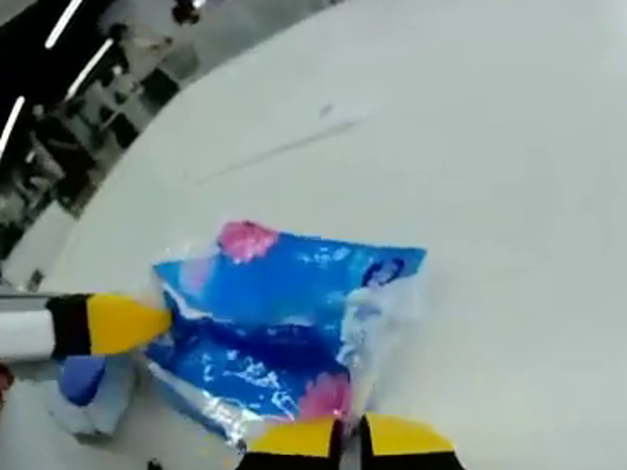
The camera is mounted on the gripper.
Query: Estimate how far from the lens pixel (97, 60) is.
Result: 336.3 centimetres
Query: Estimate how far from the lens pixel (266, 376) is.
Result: 13.9 centimetres
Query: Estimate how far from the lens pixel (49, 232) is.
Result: 165.3 centimetres
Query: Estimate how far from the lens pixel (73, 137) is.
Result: 369.1 centimetres
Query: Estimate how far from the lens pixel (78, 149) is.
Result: 375.2 centimetres
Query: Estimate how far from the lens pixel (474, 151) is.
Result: 18.1 centimetres
